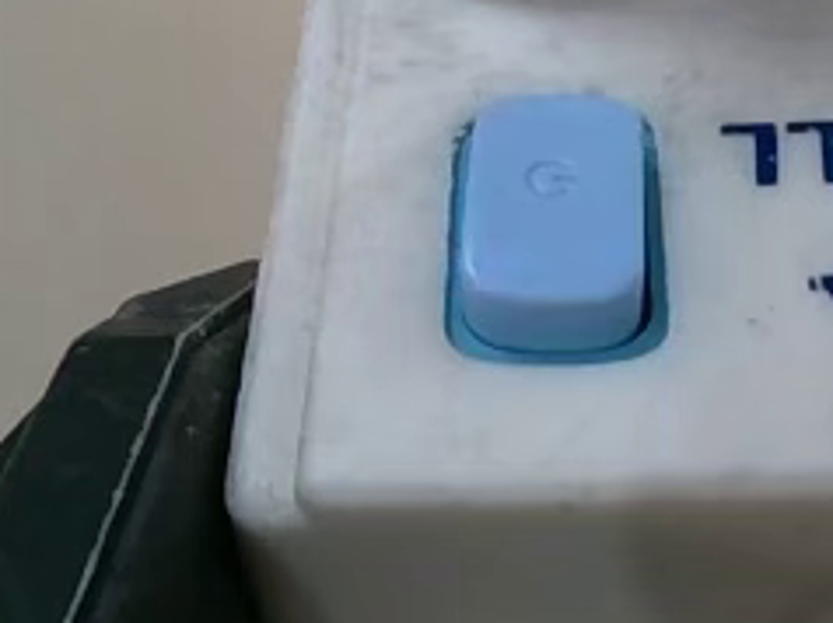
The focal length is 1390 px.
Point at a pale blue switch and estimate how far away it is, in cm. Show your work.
Pixel: (547, 250)
Opposite edges: (456, 224), (645, 224)
Size in pixels = 645 - 456 = 189 px
True size ~ 1.1 cm
Distance = focal length * true size / size in pixels = 1390 * 1.1 / 189 = 8.1 cm
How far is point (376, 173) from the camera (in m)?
0.087
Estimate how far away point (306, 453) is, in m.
0.072
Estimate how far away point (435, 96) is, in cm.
9.1
